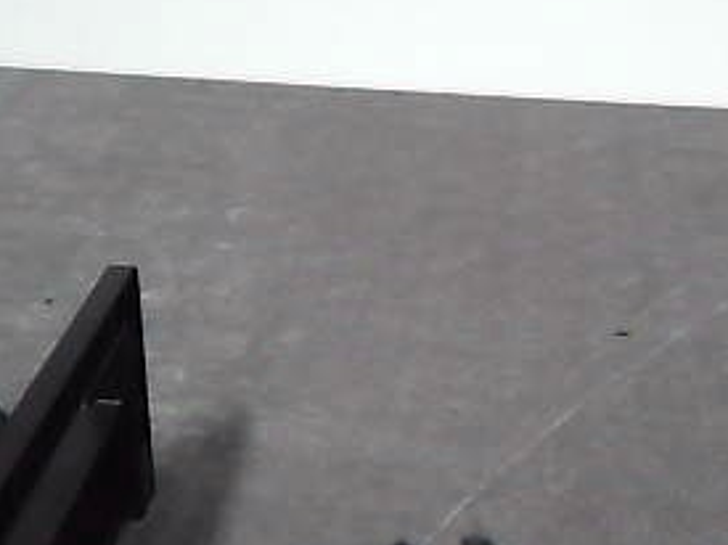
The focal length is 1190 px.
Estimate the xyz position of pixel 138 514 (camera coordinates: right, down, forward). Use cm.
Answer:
(-6.6, 7.2, 35.7)

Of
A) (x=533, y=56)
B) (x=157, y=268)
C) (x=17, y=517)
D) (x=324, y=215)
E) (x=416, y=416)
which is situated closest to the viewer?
(x=17, y=517)

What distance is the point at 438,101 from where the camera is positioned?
0.710 m

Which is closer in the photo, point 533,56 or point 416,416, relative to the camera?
point 416,416

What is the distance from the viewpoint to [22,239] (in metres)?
0.528

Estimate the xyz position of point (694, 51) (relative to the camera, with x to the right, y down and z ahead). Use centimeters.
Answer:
(19.7, -13.2, 70.4)

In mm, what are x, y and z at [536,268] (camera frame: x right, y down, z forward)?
(74, -2, 511)

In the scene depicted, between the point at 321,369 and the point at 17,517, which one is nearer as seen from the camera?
the point at 17,517

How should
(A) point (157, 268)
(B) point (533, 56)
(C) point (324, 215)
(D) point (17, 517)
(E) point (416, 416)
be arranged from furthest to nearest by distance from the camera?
1. (B) point (533, 56)
2. (C) point (324, 215)
3. (A) point (157, 268)
4. (E) point (416, 416)
5. (D) point (17, 517)

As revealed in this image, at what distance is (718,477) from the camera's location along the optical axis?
14.81 inches

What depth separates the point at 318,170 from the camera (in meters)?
0.607

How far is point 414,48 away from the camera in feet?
2.362

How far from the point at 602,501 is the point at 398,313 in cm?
13.5

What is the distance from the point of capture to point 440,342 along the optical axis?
452mm

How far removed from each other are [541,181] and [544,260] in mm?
95

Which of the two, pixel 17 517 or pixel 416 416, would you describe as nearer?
pixel 17 517

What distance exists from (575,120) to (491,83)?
0.065 m

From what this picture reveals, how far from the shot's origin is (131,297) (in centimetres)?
33.4

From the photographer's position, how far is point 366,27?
0.718 metres

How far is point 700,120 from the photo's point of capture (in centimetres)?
69.2

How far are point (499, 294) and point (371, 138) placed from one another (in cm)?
18.7

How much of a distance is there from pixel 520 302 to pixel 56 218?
0.214 m

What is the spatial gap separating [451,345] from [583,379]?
2.07 inches
